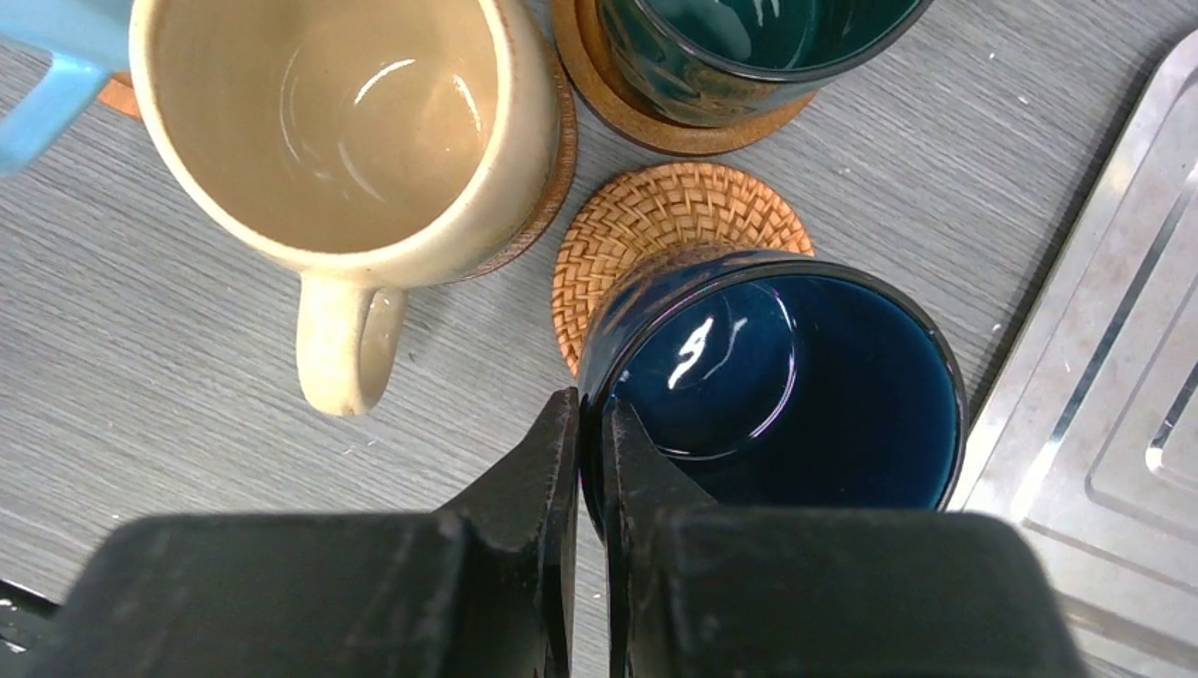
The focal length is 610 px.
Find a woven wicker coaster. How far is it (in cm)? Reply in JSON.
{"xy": [643, 233], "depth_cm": 23.7}
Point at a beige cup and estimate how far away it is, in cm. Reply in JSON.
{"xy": [339, 127], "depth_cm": 21.8}
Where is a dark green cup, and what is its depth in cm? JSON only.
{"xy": [735, 43], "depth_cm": 22.8}
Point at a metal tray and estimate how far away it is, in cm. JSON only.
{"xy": [1116, 424], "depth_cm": 26.1}
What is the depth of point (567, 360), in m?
0.244
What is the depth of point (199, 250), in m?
0.236
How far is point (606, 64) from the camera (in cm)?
22.1
